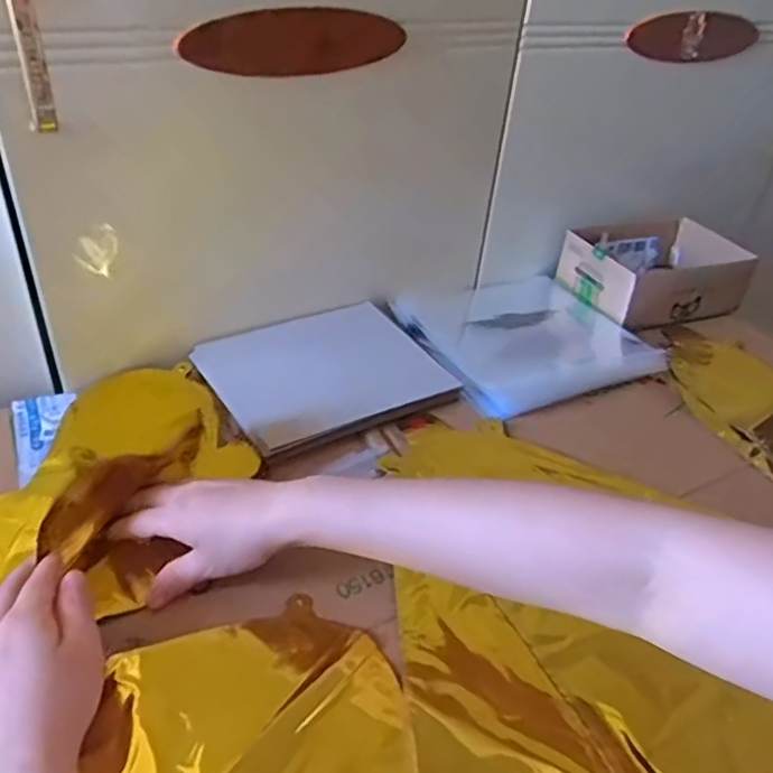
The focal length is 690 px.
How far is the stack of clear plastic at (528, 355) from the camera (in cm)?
72.9
